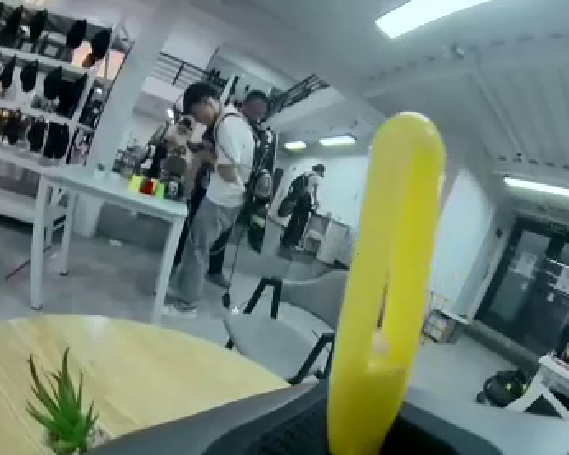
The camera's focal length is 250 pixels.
What is the distance between the camera and pixel (472, 186)?
A: 4.6 m B: 1.8 m C: 2.9 m
Answer: C
What is the distance between the camera and pixel (510, 376)?
A: 1.4 m B: 0.8 m C: 0.5 m D: 0.3 m
Answer: A
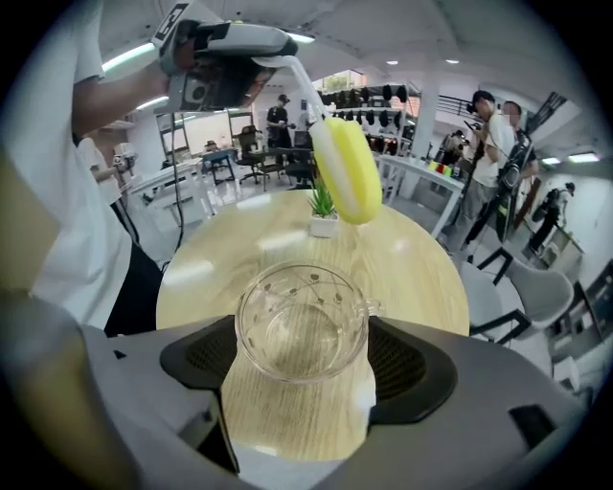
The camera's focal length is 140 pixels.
What is the distance between the camera and the brush near (350, 172)? Answer in metres. Roughly is fine.
Answer: 0.1 m.
What is the distance between the camera and pixel (249, 162)?
A: 1.7 m B: 2.4 m
Answer: B
